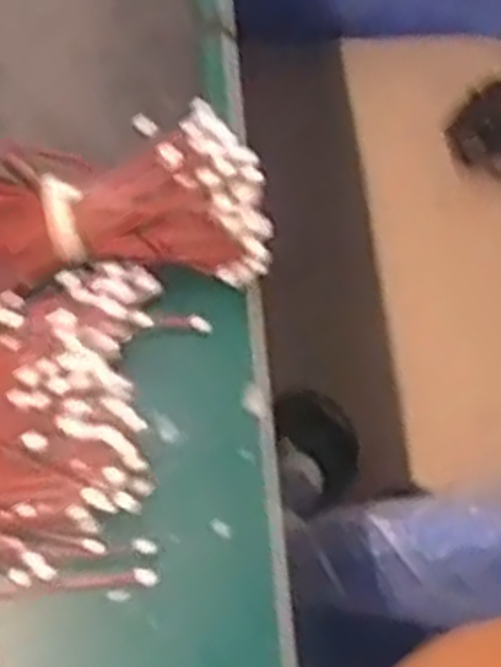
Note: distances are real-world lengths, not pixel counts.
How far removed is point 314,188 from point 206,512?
19.83 inches

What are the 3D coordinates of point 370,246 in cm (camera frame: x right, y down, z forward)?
(9.5, -6.8, 86.5)

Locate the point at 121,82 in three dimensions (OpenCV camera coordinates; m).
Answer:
(-0.053, -0.104, 0.455)

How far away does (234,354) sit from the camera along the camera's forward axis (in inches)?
15.83

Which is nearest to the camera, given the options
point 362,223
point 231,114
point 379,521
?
point 231,114

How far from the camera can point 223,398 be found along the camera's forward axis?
1.292 feet

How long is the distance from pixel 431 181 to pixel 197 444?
0.55 m

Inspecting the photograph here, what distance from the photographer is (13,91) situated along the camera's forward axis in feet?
1.51

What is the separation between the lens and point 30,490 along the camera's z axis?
1.191 feet

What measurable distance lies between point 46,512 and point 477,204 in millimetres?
599

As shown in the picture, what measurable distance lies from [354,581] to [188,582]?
197 millimetres

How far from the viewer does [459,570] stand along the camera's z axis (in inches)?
21.28

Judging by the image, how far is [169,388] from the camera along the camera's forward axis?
0.40 m

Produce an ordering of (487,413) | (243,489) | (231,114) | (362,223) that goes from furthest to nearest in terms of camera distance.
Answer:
(362,223)
(487,413)
(231,114)
(243,489)

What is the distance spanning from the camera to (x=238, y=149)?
39.2 cm

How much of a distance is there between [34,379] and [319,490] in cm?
34.8

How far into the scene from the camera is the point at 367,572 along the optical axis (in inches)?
21.23

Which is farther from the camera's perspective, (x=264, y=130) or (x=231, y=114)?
(x=264, y=130)

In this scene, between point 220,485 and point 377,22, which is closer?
point 220,485

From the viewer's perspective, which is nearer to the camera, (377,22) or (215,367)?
(215,367)

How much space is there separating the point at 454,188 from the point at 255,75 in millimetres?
187

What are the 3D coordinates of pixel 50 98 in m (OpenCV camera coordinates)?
(-0.082, -0.097, 0.456)

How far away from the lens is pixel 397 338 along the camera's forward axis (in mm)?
834
